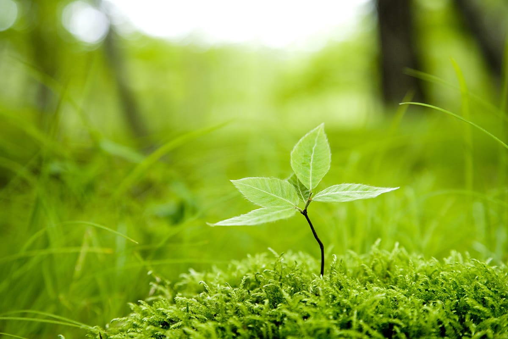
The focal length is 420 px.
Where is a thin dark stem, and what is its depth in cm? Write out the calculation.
Location: (317, 240)
Endpoints: (305, 209), (324, 272)
Size in the image = sqrt((324 - 305)^2 + (272 - 209)^2) = 66 px
True size: about 2.5 cm
Distance = focal length * true size / size in the image = 420 * 2.5 / 66 = 15.9 cm
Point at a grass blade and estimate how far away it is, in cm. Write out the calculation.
Location: (160, 155)
Endpoints: (113, 194), (228, 121)
Size in the image = sqrt((228 - 113)^2 + (194 - 121)^2) = 136 px
True size: about 9.8 cm
Distance = focal length * true size / size in the image = 420 * 9.8 / 136 = 30.3 cm
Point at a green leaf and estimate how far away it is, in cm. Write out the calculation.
Location: (257, 217)
Endpoints: (209, 224), (295, 210)
Size in the image = sqrt((295 - 209)^2 + (224 - 210)^2) = 87 px
True size: about 3.3 cm
Distance = focal length * true size / size in the image = 420 * 3.3 / 87 = 15.9 cm
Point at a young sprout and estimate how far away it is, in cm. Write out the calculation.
Location: (299, 187)
Endpoints: (208, 224), (398, 187)
Size in the image = sqrt((398 - 208)^2 + (224 - 187)^2) = 194 px
True size: about 7.6 cm
Distance = focal length * true size / size in the image = 420 * 7.6 / 194 = 16.5 cm
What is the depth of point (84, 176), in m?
0.366
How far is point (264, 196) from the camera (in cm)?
16.6
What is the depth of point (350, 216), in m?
0.339
